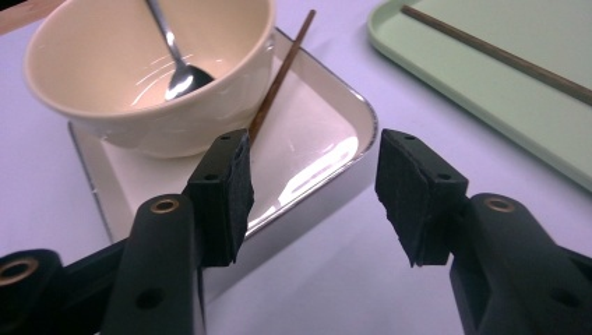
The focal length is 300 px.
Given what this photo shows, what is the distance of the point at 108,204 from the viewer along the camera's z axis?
0.162 meters

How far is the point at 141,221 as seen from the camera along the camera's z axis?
2.70 inches

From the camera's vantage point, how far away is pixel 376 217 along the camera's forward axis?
0.159 meters

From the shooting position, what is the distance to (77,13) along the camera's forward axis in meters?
0.167

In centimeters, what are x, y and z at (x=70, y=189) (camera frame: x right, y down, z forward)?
(-13.8, 1.3, 18.3)

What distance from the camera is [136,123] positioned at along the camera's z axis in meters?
0.123

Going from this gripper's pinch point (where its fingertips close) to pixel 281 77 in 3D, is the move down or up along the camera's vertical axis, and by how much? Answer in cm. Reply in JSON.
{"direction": "up", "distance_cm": 5.7}

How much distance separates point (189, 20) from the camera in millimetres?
198

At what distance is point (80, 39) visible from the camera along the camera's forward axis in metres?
0.170

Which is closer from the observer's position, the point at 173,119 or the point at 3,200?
the point at 173,119

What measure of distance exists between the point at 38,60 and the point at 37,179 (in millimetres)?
82

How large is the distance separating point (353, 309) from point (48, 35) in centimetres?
20.4

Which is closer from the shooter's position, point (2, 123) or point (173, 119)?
point (173, 119)

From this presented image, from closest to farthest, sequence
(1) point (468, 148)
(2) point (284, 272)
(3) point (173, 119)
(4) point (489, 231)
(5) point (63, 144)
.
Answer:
1. (4) point (489, 231)
2. (3) point (173, 119)
3. (2) point (284, 272)
4. (1) point (468, 148)
5. (5) point (63, 144)

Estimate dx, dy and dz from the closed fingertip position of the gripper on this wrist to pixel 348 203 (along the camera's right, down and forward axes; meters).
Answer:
(0.024, 0.024, 0.056)

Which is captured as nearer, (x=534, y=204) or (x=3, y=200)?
(x=534, y=204)

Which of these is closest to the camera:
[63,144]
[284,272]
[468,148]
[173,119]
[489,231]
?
[489,231]

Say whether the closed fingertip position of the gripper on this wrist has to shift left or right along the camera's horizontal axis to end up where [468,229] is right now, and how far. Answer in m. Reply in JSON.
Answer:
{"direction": "right", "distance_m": 0.036}

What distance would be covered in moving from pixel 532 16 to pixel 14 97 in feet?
1.314

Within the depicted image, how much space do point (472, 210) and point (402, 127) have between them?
124mm

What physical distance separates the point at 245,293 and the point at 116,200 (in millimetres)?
92

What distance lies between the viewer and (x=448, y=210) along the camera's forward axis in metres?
0.077

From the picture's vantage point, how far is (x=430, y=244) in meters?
0.081

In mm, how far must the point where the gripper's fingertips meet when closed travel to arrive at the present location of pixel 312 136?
82

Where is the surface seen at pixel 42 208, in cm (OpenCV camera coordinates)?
(-15.0, 2.4, 17.8)

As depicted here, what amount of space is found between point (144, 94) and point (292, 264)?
0.152 meters

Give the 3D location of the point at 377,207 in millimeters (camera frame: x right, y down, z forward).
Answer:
(43, 21, 162)
